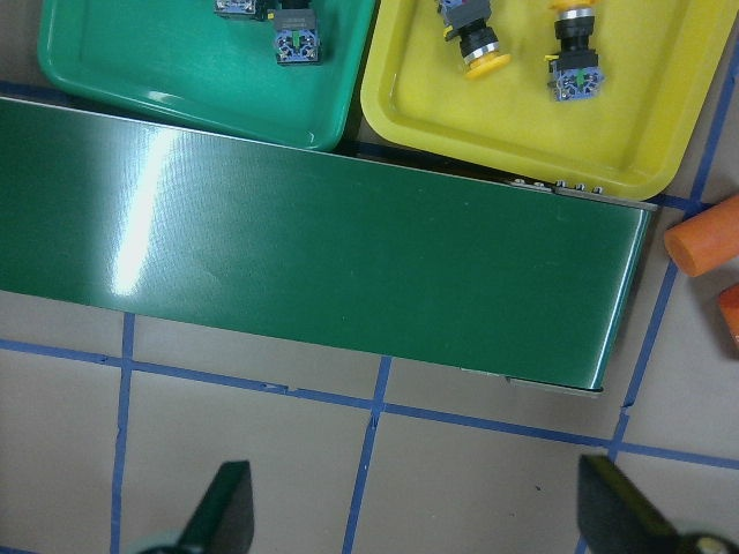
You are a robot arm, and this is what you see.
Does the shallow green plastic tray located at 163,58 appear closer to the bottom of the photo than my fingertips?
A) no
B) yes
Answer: A)
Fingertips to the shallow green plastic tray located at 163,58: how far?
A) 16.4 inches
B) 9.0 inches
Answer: A)
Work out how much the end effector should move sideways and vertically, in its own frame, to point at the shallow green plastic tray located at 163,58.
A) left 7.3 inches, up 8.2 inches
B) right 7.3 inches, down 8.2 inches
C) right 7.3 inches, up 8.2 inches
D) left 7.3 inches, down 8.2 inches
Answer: A)
